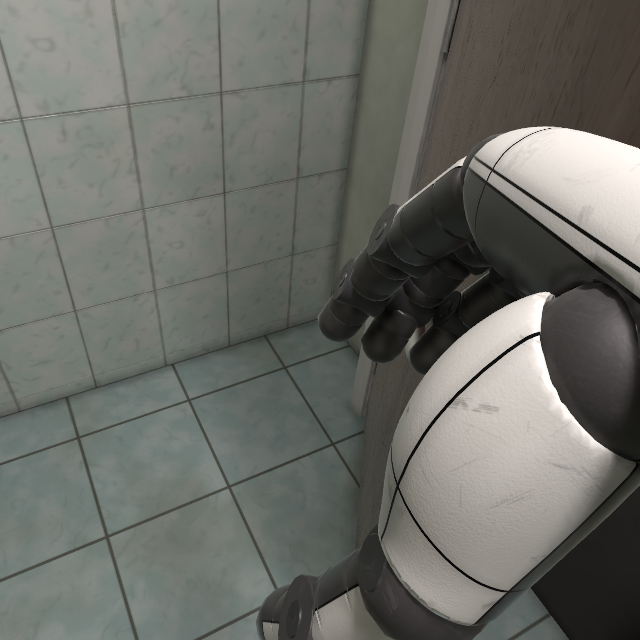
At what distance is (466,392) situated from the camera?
10.5 centimetres

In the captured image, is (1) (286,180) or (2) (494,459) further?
(1) (286,180)

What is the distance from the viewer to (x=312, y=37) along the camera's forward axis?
1.284m

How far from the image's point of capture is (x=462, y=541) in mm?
110

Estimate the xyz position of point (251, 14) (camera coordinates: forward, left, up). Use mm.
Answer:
(1188, 139, 618)

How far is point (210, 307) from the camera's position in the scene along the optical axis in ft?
5.481

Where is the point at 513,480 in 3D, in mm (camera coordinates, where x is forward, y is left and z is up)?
(101, -33, -28)

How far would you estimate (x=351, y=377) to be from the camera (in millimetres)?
1769

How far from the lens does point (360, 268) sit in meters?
0.241

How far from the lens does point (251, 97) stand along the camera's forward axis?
130.8 cm

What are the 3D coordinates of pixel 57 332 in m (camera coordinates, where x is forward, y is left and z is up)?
(1.472, 0.658, -0.031)

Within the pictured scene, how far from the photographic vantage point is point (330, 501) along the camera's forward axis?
1470mm

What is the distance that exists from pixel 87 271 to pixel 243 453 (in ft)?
1.980

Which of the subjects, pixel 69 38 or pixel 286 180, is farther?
pixel 286 180

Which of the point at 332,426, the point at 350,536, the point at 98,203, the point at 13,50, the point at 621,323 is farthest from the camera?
the point at 332,426

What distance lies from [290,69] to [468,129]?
75.0 centimetres

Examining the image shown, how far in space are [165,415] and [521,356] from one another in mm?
1601

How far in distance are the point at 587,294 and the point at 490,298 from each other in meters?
0.150

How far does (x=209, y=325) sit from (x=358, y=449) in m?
0.557

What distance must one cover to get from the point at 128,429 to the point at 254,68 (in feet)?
3.158

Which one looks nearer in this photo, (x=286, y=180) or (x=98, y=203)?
(x=98, y=203)

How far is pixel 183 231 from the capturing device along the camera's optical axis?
1455 millimetres

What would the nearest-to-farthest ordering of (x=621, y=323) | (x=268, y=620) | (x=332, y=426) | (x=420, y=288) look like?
(x=621, y=323)
(x=268, y=620)
(x=420, y=288)
(x=332, y=426)
